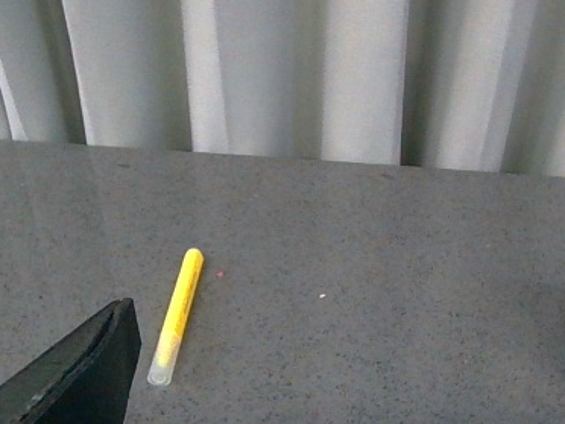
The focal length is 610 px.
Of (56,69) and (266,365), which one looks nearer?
(266,365)

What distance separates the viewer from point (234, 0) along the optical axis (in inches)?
22.66

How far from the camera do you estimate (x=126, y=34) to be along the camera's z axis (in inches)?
24.62

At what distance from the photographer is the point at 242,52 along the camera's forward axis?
60.8 cm

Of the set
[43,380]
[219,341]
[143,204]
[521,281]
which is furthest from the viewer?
[143,204]

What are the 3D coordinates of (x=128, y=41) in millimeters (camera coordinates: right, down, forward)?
(-158, -175, 630)

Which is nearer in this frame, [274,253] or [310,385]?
[310,385]

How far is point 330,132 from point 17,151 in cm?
34.5

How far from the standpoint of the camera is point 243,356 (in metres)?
0.428

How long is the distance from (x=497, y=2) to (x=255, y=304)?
13.98 inches

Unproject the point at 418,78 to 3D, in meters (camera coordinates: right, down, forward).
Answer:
(0.145, -0.143, 0.637)

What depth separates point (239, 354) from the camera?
42.9 cm

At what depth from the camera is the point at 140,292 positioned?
1.587ft

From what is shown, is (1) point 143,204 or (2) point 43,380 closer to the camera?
(2) point 43,380

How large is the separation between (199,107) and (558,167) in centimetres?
40.4

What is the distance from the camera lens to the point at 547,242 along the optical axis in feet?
1.784

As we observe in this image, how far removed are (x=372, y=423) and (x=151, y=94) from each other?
0.445 metres

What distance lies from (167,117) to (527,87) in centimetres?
40.3

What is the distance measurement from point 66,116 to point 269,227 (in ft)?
1.036

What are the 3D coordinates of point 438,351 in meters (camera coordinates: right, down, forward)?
(0.112, 0.100, 0.431)

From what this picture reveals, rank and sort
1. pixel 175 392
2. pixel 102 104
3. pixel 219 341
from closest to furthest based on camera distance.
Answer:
pixel 175 392
pixel 219 341
pixel 102 104

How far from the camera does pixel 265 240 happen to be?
1.783ft

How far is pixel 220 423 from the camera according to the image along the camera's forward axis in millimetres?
381
